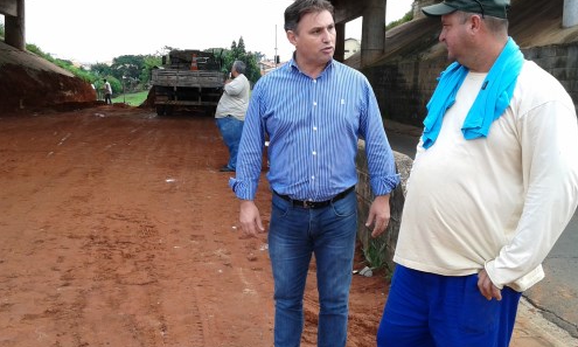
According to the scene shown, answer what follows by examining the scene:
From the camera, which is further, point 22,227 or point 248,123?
point 22,227

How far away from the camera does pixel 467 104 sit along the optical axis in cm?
213

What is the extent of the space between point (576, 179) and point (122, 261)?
4.03m

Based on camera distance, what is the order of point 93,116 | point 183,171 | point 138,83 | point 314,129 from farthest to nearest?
point 138,83 → point 93,116 → point 183,171 → point 314,129

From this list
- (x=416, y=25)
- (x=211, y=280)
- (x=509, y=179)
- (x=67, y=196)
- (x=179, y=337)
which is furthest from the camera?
(x=416, y=25)

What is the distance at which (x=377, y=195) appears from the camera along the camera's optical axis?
9.58 ft

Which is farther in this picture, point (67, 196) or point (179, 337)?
point (67, 196)

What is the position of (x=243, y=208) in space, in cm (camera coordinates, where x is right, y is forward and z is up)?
(-23, 287, -17)

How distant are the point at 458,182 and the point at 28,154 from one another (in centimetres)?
968

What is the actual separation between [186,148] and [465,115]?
1004 cm

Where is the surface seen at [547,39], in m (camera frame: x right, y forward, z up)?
(5.48, 12.44, 2.85)

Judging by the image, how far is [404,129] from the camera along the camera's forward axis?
686 inches

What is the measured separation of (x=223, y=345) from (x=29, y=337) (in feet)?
3.89

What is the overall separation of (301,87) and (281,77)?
11cm

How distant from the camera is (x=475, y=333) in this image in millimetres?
2084

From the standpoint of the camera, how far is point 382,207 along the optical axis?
2914 millimetres

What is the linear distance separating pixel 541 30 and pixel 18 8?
2412 cm

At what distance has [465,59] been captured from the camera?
2.15m

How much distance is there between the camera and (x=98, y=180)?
8348mm

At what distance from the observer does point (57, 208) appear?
6.68 meters

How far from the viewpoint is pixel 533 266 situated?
193 centimetres

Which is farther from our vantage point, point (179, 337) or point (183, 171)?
point (183, 171)

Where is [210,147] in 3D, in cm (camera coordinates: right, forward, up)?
(-164, 1214, 54)
